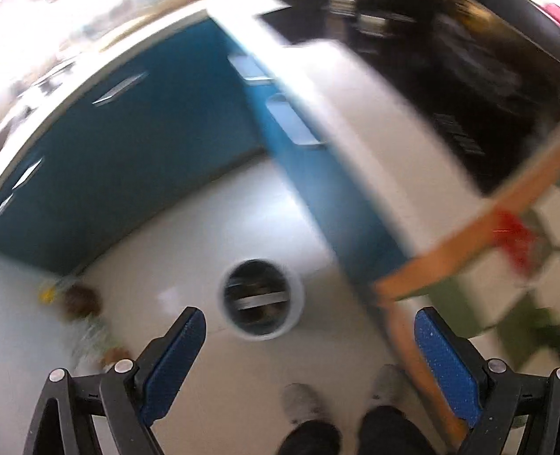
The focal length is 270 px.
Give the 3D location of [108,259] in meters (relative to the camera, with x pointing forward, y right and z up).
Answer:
(1.127, -0.851, -0.151)

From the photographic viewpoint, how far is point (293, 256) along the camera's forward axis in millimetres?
1006

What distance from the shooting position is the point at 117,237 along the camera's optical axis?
108.0 cm

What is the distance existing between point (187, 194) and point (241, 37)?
811 millimetres

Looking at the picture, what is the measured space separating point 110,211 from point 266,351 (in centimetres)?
81.1

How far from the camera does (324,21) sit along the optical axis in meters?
0.401

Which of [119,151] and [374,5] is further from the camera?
[119,151]

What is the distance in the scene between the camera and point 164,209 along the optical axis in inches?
45.39

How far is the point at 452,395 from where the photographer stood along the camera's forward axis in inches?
2.58

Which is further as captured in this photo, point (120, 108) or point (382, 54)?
point (120, 108)

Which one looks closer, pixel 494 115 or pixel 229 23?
pixel 494 115

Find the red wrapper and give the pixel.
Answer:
(514, 236)

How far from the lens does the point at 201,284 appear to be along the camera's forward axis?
3.347 feet

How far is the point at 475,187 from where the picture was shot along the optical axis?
255 mm

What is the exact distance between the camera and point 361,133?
0.992 feet

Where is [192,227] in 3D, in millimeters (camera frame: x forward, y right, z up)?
(1108, -377, 1)

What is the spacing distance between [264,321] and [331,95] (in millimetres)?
714

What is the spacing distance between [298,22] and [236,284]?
71.8 centimetres

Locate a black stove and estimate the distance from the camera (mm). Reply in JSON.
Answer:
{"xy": [475, 77], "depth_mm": 287}

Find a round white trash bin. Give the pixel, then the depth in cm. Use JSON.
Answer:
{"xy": [261, 299], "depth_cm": 82.4}

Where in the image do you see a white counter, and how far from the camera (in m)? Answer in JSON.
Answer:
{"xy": [377, 107], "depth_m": 0.312}
